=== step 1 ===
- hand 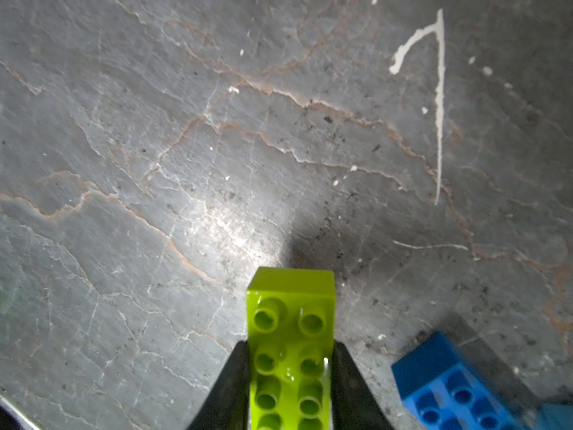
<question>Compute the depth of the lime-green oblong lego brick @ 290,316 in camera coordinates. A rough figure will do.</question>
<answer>8 cm</answer>
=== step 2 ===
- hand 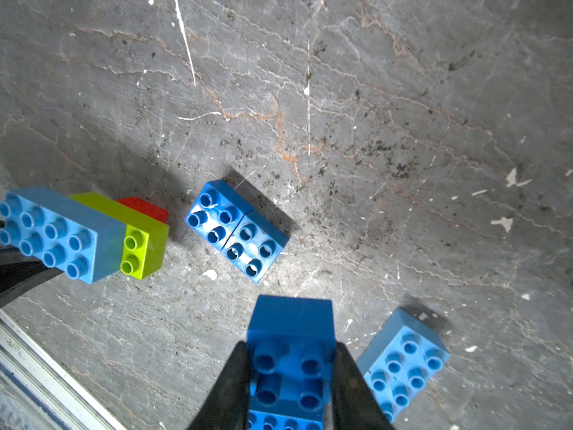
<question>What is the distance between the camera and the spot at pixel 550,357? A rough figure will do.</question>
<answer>15 cm</answer>
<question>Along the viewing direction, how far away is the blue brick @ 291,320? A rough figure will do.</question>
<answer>9 cm</answer>
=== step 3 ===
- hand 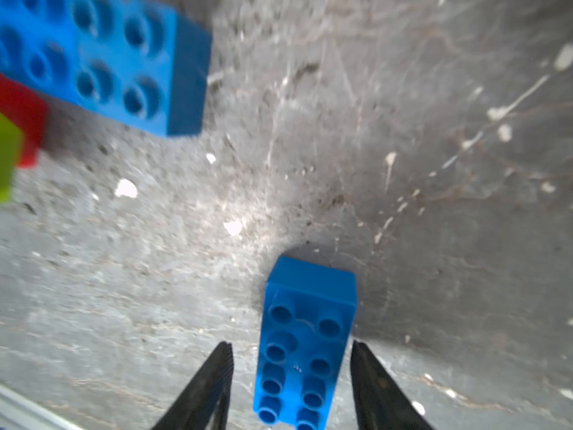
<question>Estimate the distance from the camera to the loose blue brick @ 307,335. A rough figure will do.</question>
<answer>8 cm</answer>
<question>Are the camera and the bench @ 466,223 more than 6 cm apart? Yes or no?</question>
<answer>yes</answer>
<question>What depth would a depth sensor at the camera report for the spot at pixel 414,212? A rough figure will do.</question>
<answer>8 cm</answer>
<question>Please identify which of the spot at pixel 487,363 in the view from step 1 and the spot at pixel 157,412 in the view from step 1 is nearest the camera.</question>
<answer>the spot at pixel 487,363 in the view from step 1</answer>
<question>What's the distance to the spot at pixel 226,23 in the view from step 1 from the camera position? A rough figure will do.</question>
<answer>10 cm</answer>
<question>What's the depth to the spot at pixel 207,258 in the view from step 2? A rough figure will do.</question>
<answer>19 cm</answer>
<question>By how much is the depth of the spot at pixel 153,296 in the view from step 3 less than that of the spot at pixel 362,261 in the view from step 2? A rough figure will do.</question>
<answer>4 cm</answer>
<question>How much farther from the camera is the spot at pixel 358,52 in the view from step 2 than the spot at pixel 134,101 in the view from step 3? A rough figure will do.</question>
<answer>6 cm</answer>
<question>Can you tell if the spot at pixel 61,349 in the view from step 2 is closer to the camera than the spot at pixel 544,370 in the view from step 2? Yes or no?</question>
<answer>no</answer>
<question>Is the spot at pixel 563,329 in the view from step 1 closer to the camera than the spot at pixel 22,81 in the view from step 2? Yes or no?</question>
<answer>yes</answer>
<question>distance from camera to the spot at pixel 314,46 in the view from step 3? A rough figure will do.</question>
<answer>8 cm</answer>
